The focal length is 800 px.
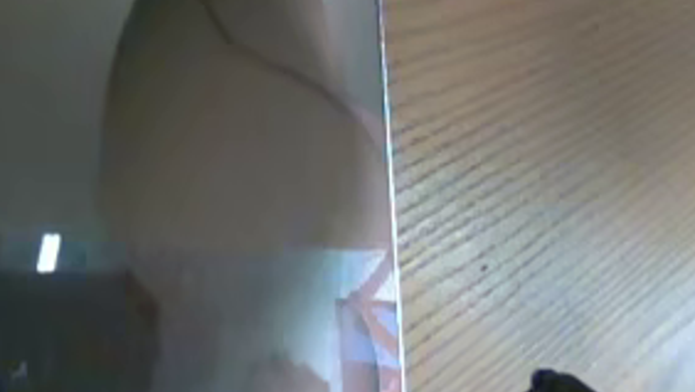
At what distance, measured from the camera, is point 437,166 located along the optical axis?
0.15 meters

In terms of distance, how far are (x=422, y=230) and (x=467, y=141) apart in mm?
20

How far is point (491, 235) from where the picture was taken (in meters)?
0.17

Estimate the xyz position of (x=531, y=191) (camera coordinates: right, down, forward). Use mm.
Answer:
(40, -1, 180)

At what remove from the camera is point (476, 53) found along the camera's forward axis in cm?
14.9

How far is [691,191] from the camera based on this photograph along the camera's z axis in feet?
0.87

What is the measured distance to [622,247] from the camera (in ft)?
0.76

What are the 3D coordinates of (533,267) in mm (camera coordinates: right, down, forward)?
(42, 16, 190)

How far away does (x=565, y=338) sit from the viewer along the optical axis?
21.6cm

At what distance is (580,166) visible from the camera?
0.20 m

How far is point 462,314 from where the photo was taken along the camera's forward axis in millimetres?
169

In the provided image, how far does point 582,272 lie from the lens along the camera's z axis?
21.4 centimetres

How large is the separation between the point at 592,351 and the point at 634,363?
3.9cm

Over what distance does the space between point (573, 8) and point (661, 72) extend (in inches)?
2.46

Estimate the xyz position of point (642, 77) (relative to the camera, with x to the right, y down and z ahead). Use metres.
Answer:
(0.077, -0.032, 0.215)
